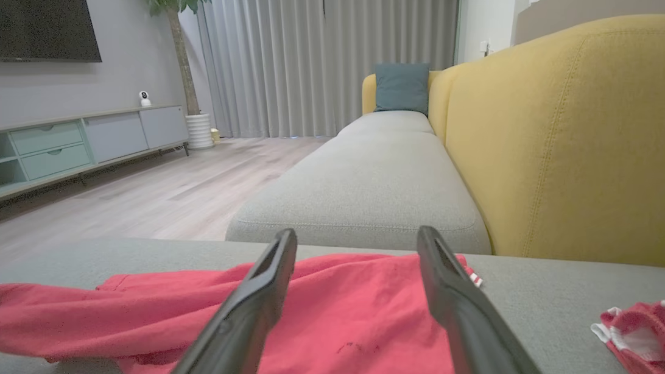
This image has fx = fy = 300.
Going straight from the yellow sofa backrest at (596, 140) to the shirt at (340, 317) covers forty-three centimetres.
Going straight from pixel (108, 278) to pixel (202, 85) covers three hundred ninety-three centimetres.
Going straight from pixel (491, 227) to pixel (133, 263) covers sixty-two centimetres.
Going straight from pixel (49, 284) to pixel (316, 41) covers three hundred sixty-seven centimetres.
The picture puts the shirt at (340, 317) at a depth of twenty-five centimetres.
